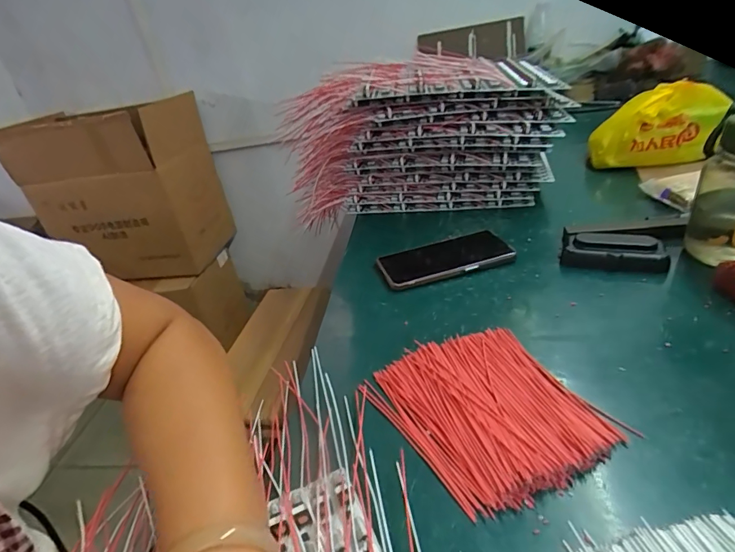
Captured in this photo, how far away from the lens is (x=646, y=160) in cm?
65.8

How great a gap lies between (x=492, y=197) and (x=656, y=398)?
0.376 meters

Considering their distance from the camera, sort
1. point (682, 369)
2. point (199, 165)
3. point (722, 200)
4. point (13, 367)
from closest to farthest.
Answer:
point (13, 367), point (682, 369), point (722, 200), point (199, 165)

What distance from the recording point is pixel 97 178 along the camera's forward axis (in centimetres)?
122.6

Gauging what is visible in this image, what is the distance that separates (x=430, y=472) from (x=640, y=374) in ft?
0.654

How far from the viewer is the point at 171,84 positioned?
1.477 m

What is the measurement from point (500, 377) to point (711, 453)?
14.5 cm

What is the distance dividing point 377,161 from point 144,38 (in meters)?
1.222

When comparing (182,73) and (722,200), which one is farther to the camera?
(182,73)

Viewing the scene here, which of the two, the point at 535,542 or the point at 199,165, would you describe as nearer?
the point at 535,542

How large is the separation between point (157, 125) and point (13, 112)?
0.720 m

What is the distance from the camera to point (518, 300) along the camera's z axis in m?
0.464

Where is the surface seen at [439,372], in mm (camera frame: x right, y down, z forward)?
(60, 81, 361)

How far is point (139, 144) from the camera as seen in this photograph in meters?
1.193

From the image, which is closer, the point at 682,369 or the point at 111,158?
the point at 682,369

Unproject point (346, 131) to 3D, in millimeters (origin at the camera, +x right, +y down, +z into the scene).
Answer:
(-32, -217, 646)

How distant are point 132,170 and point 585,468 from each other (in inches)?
51.57

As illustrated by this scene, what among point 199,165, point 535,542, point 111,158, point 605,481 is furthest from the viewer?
point 199,165

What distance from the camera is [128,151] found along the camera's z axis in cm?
119.9

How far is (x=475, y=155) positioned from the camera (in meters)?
0.619

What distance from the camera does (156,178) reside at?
50.76 inches

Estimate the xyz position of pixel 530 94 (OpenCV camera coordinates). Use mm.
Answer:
(216, -240, 570)

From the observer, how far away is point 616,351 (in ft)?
1.253
